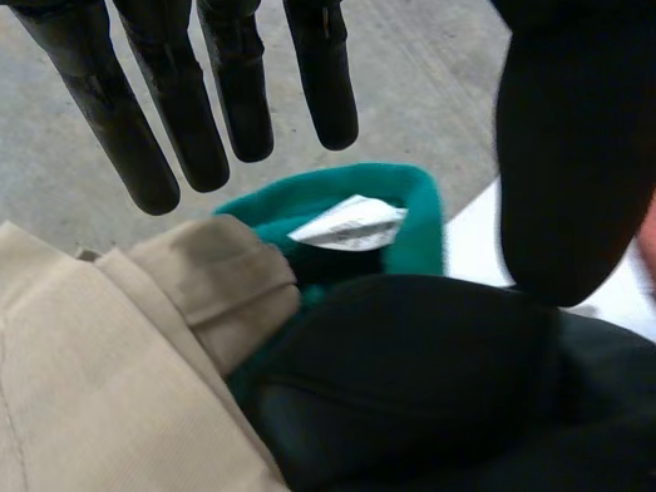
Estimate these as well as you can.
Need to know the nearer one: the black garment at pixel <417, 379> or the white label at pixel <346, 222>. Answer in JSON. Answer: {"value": "black garment"}
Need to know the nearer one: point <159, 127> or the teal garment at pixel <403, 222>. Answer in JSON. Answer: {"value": "teal garment at pixel <403, 222>"}
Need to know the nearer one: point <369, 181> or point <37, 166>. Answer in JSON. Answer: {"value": "point <369, 181>"}
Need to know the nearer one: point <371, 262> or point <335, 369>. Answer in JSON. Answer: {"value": "point <335, 369>"}
